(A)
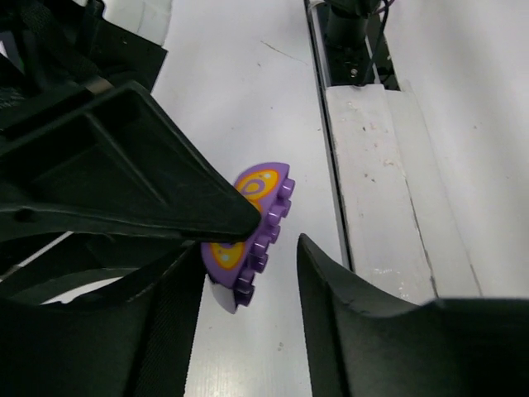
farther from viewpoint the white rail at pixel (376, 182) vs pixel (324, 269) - the white rail at pixel (376, 182)
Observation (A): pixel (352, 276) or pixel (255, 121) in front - pixel (352, 276)
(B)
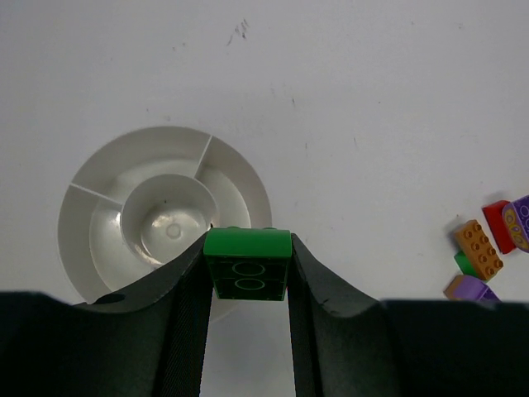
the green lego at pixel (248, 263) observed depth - 12.4 cm
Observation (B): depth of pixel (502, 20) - 48.6 cm
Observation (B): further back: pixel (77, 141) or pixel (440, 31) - pixel (440, 31)
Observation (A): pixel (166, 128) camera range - 13.4 cm
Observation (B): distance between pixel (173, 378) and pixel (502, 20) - 64.3 cm
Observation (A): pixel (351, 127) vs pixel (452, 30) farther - pixel (452, 30)
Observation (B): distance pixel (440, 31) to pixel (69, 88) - 47.8 cm
